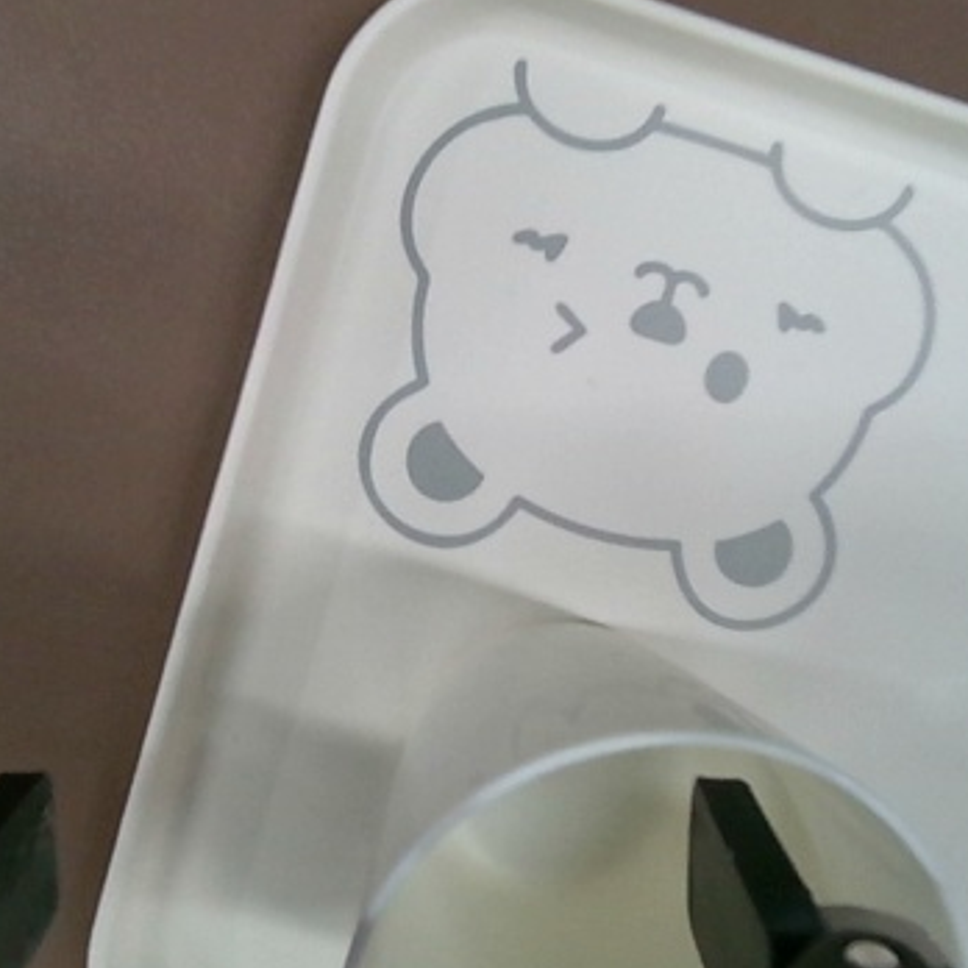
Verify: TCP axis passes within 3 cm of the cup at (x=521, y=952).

no

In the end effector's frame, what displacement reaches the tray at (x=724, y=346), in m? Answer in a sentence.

Using the gripper's own axes, the move from the fingertips to the tray at (x=724, y=346) is 0.064 m to the right, 0.074 m up and 0.046 m forward.

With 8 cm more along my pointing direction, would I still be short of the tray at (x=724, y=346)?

no

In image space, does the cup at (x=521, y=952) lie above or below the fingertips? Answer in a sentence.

The cup at (x=521, y=952) appears below the fingertips in the camera image.

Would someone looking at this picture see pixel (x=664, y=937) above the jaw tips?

No.

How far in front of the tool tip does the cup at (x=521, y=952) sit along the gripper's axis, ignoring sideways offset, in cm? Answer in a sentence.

The approach depth from the fingertips to the cup at (x=521, y=952) is about 2.4 cm.

